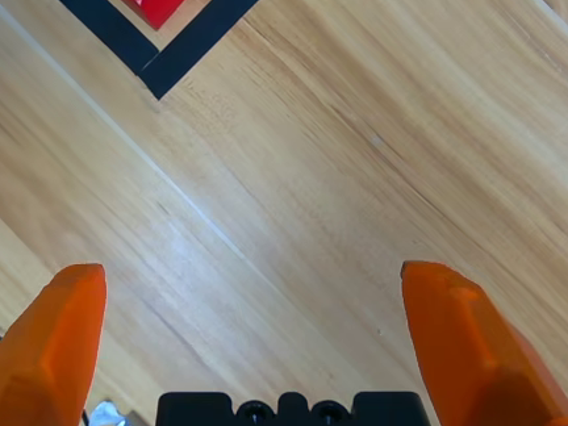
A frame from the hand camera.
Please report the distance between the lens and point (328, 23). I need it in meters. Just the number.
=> 0.305
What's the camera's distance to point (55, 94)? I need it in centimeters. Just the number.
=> 30.2
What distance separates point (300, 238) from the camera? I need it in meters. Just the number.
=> 0.302
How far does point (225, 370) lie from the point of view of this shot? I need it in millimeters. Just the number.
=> 299
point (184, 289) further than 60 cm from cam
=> no
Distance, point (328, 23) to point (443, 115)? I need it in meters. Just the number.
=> 0.084
